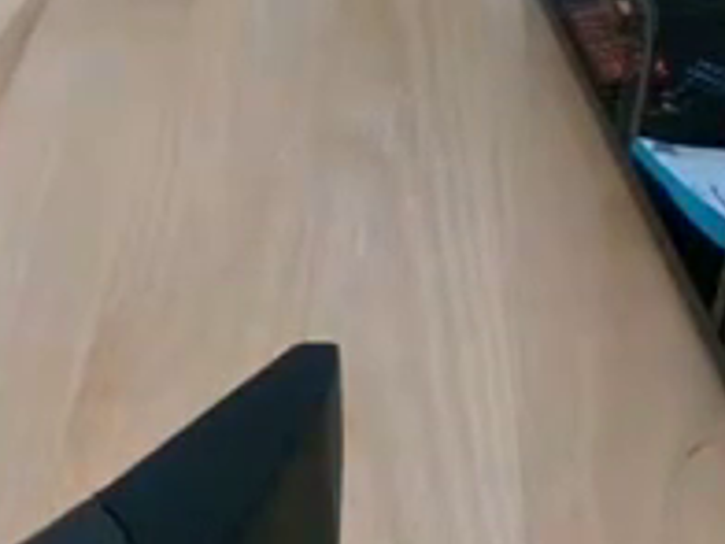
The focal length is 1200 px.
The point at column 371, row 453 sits 24.9 centimetres from the camera.
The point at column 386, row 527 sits 23.5 centimetres from the camera.
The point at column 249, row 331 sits 27.5 centimetres from the camera.
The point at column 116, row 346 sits 27.2 centimetres from the camera.
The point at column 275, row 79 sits 35.5 centimetres from the camera.
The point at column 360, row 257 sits 29.5 centimetres from the camera.
